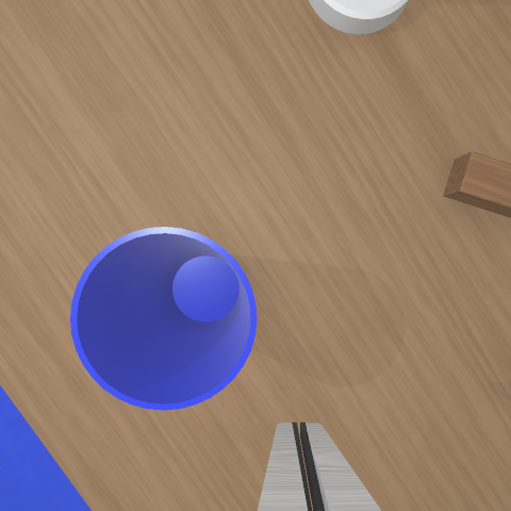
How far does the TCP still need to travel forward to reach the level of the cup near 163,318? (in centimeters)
12.0
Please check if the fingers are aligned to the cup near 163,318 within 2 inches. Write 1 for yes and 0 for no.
0
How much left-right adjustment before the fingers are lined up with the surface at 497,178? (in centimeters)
16.7 to the right
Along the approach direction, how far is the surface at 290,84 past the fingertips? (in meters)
0.151
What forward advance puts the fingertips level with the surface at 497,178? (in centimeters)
13.3
